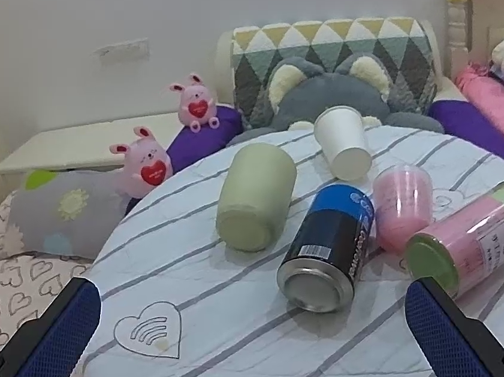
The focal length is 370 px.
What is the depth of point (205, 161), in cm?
55.8
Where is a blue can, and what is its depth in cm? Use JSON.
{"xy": [319, 270], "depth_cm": 26.7}
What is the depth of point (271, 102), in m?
1.08
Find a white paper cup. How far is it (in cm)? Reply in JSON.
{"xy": [340, 127], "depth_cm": 46.1}
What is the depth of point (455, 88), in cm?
108.0
